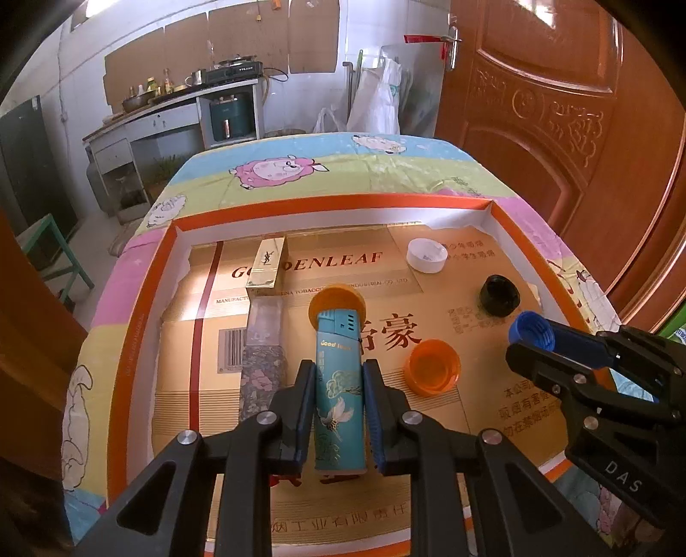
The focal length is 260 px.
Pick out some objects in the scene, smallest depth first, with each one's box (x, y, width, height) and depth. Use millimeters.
orange bottle cap: [404, 339, 57, 58], 134 mm
orange bottle cap: [308, 284, 58, 46], 138 mm
black bottle cap: [480, 275, 41, 42], 162 mm
white bottle cap: [406, 238, 42, 35], 183 mm
white plastic bag: [313, 108, 33, 26], 1007 mm
white plastic bag: [347, 59, 54, 75], 1051 mm

